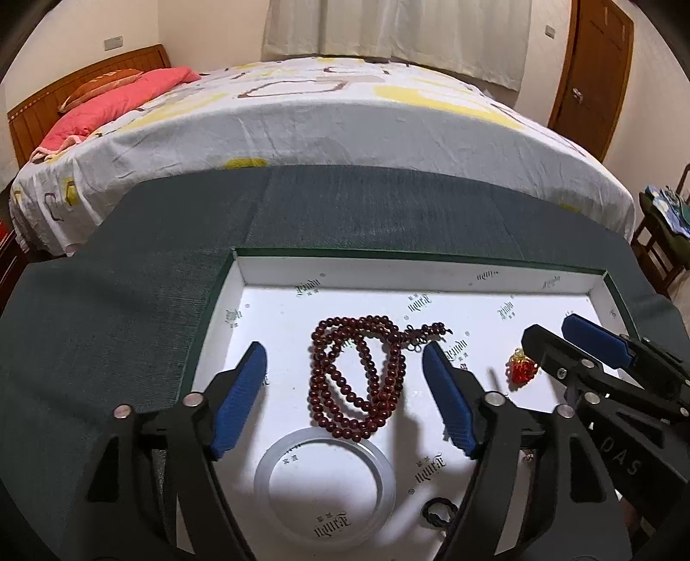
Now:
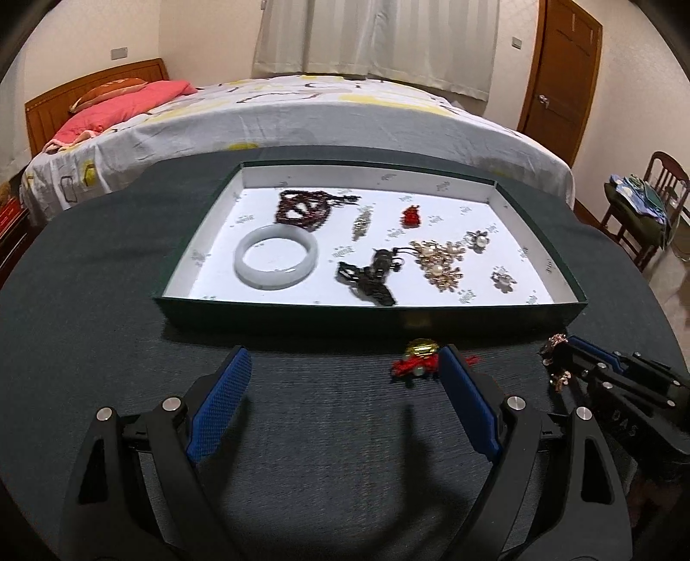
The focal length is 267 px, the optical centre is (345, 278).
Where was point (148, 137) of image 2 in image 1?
[127, 149]
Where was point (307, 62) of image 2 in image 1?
[323, 42]
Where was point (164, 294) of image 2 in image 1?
out of view
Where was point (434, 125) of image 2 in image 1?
[505, 143]
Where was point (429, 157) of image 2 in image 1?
[499, 187]
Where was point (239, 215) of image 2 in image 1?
hidden
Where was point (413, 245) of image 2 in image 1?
hidden
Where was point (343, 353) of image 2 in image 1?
out of view
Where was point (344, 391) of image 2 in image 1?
out of view
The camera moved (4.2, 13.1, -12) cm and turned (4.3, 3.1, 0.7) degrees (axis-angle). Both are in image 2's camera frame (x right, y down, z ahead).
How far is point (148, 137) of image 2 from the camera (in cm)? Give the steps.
Match in image 1: (127, 149)
Lens distortion: too large to triangulate
Depth: about 45.7 cm
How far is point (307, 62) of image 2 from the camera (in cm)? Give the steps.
Match in image 1: (323, 42)
Lens distortion: too large to triangulate
Depth: about 133.7 cm
